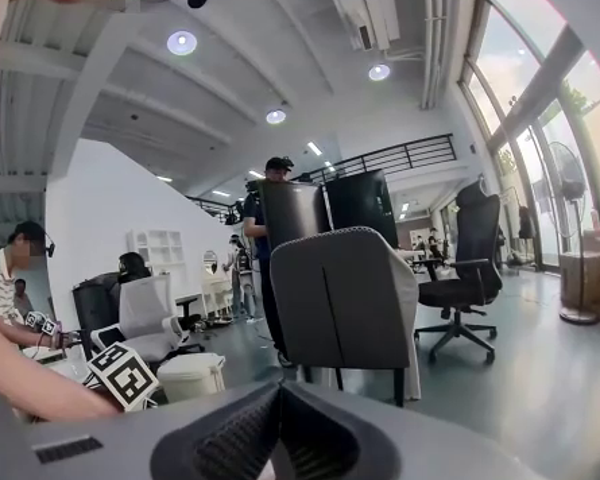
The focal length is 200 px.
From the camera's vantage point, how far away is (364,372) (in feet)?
3.657

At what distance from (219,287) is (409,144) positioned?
6.102 m

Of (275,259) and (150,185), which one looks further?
(150,185)

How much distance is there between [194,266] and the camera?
395.6cm

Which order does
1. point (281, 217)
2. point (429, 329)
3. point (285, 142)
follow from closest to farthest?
point (281, 217)
point (429, 329)
point (285, 142)

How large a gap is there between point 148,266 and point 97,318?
167.8 centimetres

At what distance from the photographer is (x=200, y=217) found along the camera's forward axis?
4.566 metres

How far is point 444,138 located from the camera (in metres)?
4.834

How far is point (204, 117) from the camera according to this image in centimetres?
583.3

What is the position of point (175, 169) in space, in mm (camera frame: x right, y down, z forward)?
(-4790, -2984, 7250)

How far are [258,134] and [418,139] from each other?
16.947ft

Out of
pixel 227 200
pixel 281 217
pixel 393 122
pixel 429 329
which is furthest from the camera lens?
pixel 227 200

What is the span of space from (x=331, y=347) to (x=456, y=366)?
1062mm

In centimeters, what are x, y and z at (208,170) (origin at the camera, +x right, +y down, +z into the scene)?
(-367.5, -296.4, 790.7)

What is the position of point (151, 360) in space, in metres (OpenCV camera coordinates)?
(-0.844, 0.656, 0.844)

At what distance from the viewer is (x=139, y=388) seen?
181mm

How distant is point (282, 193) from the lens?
1.084 meters

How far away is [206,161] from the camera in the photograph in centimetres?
781.3

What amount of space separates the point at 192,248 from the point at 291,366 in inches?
142.19

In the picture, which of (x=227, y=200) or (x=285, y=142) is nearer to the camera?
(x=285, y=142)

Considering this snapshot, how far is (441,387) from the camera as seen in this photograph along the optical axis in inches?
31.28

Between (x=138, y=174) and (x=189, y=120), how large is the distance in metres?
3.285
